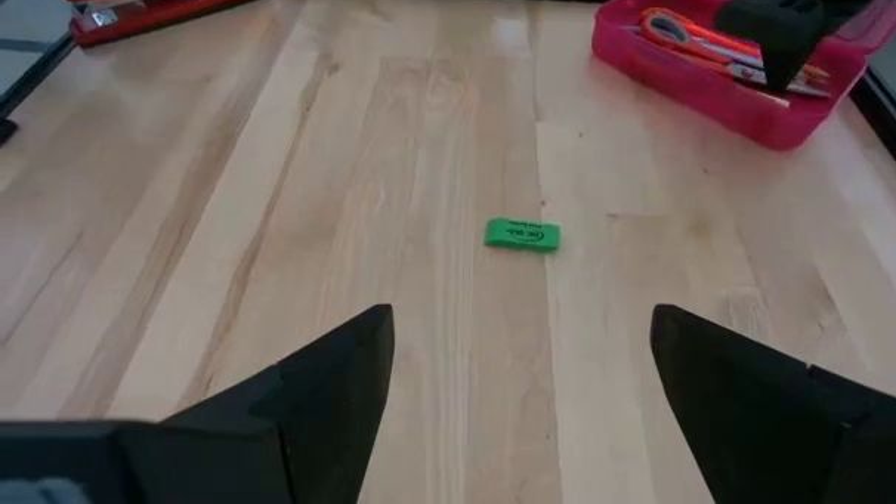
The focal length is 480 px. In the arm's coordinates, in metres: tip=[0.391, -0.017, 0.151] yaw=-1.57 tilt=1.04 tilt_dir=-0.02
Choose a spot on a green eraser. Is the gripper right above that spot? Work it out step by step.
Green eraser: at (518, 235)
Where the gripper would land: (485, 484)
Gap right in the picture ~ 0.022 m
Gap up in the picture ~ 0.150 m
Picture right, in the arm's axes = (cos(yaw), sin(yaw)) = (cos(-1.57), sin(-1.57)) = (0.001, -1.000)
Picture up, in the arm's axes = (-sin(yaw), cos(yaw)) = (1.000, 0.001)
Move = gap right * picture right + gap up * picture up = 0.022 * (0.001, -1.000) + 0.150 * (1.000, 0.001) = (0.150, -0.022) m
New position = tip + move = (0.391, -0.017) + (0.150, -0.022) = (0.541, -0.039) m
Length of the move = sqrt(0.150**2 + (-0.022)**2) = 0.152 m
Lined up (within 0.02 m)? 0.152 >= 0.02, so no
